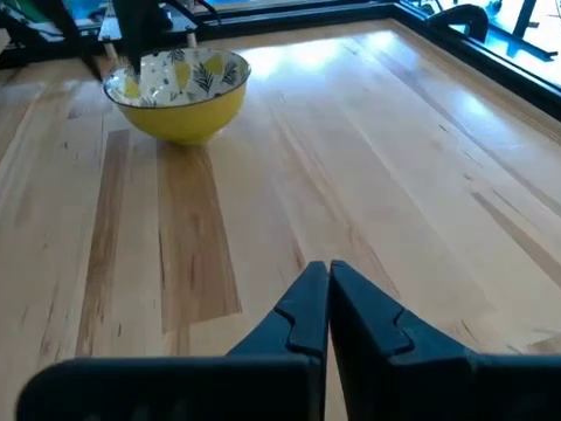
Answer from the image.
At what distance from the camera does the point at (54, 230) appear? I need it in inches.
10.6 in
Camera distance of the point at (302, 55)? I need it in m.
0.484 m
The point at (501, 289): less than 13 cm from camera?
no
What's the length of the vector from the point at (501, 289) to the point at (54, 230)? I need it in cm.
29.3 cm
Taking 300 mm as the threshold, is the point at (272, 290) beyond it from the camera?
no
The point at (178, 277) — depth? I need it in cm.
23.3 cm
